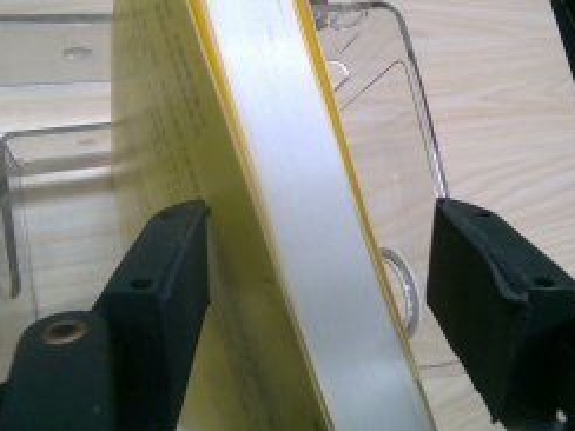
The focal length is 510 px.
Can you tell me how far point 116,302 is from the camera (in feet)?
0.230

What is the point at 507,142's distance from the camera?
0.406 metres

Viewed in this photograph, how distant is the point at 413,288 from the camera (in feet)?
0.728

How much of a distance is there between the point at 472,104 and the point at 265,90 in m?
0.349

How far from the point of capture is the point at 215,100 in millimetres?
89

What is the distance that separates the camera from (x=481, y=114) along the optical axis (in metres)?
0.401

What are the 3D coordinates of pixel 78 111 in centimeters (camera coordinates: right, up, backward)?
(-12.0, 5.9, -28.8)

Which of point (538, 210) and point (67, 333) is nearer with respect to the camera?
point (67, 333)

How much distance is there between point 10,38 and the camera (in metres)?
0.155

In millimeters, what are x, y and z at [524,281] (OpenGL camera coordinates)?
(34, -9, -74)

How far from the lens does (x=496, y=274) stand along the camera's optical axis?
0.259 feet

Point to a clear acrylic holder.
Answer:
(385,67)

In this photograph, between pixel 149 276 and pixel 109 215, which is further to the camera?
pixel 109 215

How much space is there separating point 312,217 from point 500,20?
415mm

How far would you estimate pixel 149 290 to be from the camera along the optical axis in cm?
7.1

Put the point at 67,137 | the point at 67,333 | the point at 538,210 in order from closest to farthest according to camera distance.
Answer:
the point at 67,333 < the point at 67,137 < the point at 538,210

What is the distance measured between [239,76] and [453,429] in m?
0.327

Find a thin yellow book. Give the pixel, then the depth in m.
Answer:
(291,217), 0.088 m

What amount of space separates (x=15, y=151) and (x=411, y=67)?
211mm
